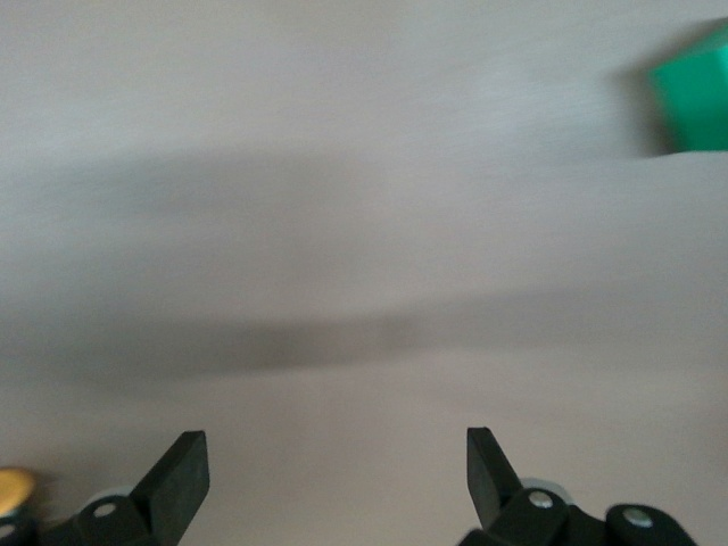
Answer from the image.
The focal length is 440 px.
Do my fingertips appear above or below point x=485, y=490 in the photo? above
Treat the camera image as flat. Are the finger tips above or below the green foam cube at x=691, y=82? below
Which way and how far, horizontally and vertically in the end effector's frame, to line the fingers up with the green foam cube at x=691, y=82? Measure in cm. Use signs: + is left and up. -15.9, 14.3
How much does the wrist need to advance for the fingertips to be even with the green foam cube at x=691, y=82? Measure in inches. 2.0
